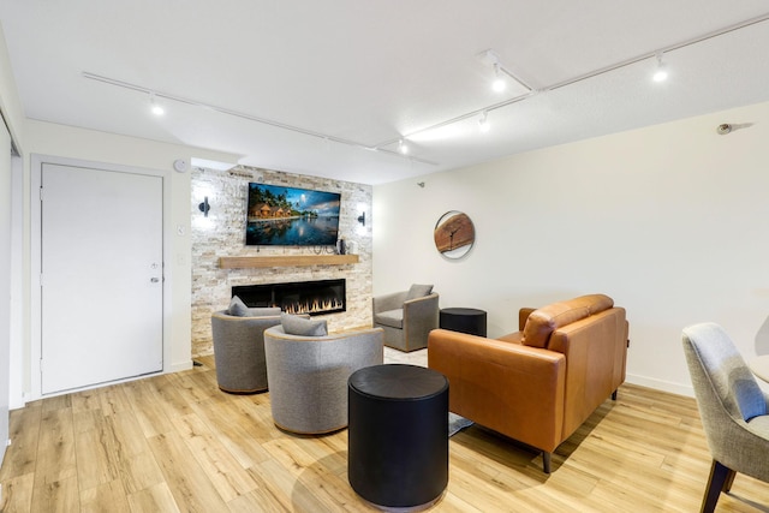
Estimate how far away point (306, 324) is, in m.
2.801
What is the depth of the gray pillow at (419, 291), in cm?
538.3
